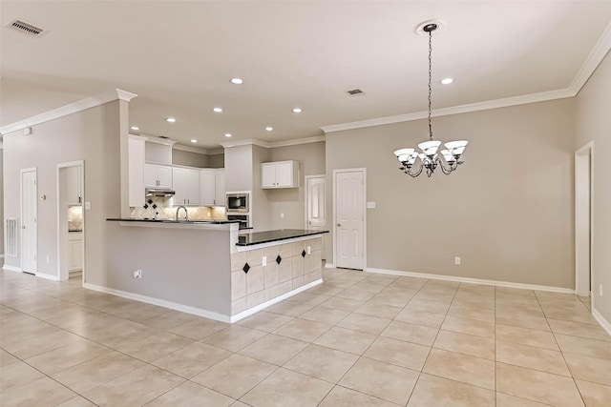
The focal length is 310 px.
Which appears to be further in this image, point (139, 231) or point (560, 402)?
point (139, 231)

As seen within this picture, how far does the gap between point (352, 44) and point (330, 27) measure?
394mm

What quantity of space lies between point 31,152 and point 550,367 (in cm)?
819

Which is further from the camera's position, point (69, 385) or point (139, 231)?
point (139, 231)

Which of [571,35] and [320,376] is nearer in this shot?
[320,376]

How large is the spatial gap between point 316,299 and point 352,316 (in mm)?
777

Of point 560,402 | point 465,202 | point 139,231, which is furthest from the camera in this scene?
point 465,202

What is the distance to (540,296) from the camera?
435 cm

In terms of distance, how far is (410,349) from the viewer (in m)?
2.81

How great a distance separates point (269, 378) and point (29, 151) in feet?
21.6

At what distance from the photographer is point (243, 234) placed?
4.46 meters

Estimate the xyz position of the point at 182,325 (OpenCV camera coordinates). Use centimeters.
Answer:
(-135, 134, 341)

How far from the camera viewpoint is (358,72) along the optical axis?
379cm

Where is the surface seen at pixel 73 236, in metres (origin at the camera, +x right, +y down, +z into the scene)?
(-4.29, 0.62, 5.77)

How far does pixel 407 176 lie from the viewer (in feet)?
18.4

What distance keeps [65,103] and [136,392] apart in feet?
15.6

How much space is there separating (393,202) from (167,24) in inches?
175

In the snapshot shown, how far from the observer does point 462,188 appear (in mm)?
5164

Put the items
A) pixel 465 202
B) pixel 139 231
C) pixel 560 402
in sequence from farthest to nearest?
pixel 465 202 > pixel 139 231 > pixel 560 402

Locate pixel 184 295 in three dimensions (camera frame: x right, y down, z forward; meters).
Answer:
(-1.51, 1.16, 3.89)

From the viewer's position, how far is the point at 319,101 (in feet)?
15.9

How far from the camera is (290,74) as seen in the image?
12.6 feet

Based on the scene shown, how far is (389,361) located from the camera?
2594mm
